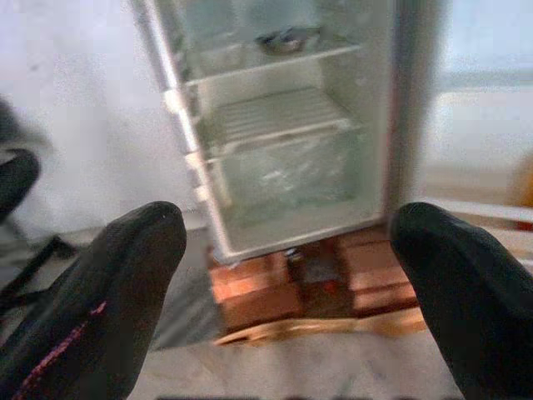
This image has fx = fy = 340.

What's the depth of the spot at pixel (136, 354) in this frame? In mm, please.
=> 73
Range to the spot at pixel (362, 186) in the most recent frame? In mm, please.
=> 869
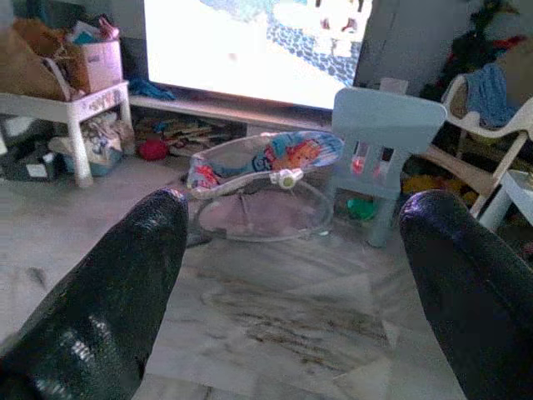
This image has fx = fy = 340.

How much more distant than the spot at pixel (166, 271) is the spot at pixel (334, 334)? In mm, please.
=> 931
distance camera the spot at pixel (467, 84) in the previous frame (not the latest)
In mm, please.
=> 515
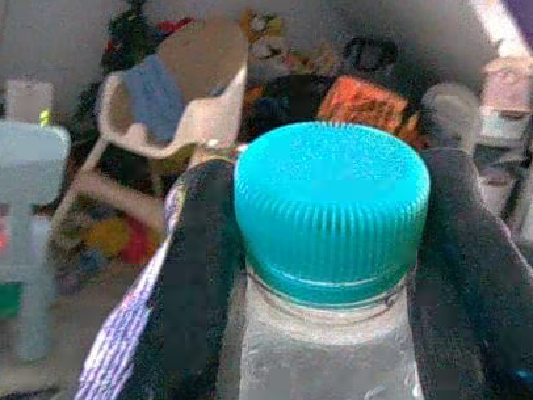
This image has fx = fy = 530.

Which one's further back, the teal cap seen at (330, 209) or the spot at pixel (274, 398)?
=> spot at pixel (274, 398)
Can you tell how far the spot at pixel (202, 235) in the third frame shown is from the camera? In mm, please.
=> 75
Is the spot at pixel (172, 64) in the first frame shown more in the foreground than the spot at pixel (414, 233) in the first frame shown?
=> no
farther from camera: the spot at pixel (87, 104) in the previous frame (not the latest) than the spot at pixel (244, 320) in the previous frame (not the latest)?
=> yes
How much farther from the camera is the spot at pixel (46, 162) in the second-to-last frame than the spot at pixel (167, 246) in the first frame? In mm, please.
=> 1421
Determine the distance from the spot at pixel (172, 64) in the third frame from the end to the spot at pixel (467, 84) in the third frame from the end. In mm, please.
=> 453
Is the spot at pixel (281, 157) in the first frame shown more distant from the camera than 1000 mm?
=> no
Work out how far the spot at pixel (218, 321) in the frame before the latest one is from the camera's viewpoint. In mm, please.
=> 1010
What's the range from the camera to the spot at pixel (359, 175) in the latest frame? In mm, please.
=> 78
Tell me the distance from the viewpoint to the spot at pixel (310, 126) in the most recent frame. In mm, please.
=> 89
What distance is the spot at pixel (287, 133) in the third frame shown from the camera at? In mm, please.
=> 89
